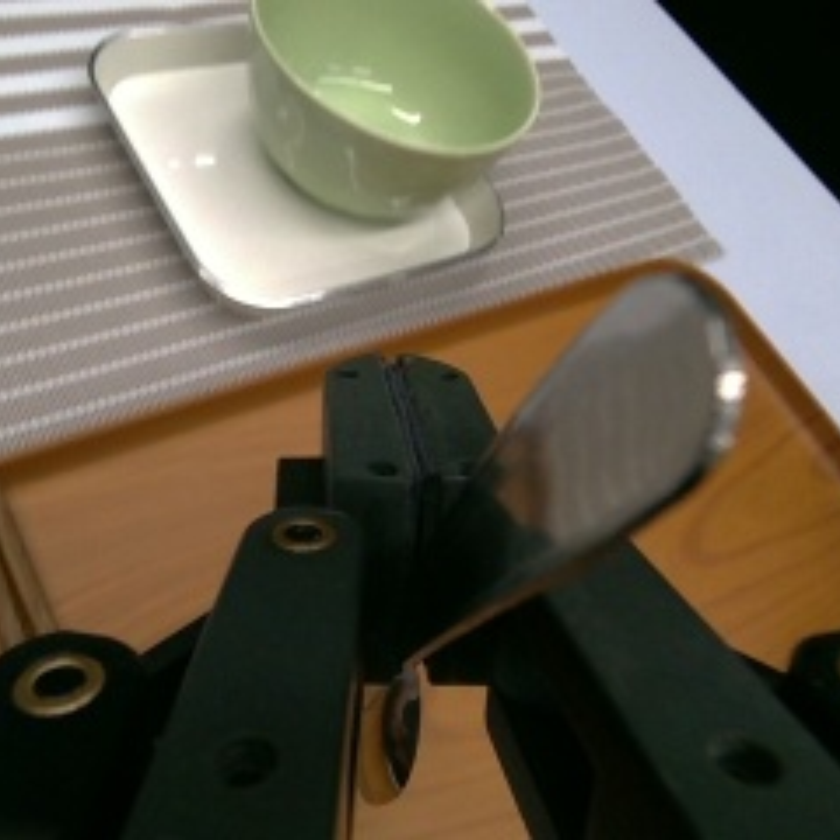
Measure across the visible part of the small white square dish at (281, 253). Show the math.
Actual size ≈ 15.7 cm
Edge pixels: (88, 66), (408, 275)
Size in the image = √((408 - 88)² + (275 - 66)²) = 382 px
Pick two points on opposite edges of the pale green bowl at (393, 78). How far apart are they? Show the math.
Actual size ≈ 11.1 cm
Edge pixels: (253, 110), (537, 110)
Size in the image = 537 - 253 = 284 px
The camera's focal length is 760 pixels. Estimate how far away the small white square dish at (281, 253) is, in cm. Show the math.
Depth = focal length · actual size / size in the image = 760 · 15.7 / 382 = 31.2 cm
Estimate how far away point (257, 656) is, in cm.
6.0
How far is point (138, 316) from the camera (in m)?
0.278
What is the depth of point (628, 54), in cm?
48.3
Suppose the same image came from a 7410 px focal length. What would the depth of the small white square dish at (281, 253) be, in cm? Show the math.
Depth = focal length · actual size / size in the image = 7410 · 15.7 / 382 = 304.5 cm
